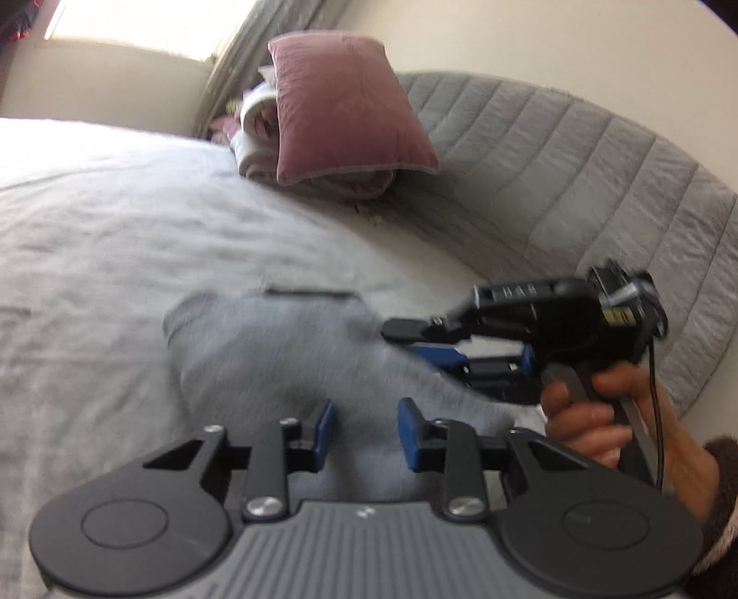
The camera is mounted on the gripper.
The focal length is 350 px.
What's the distance from my viewpoint to the point at 329,126, in metres? A rough figure will do. 0.70
does the point at 92,467 sit closer to the lens than the point at 199,460 does
(Y/N) N
What's the camera-distance offset of the point at 126,278 beyond the point at 116,467, in metres? A rough figure will do. 0.13
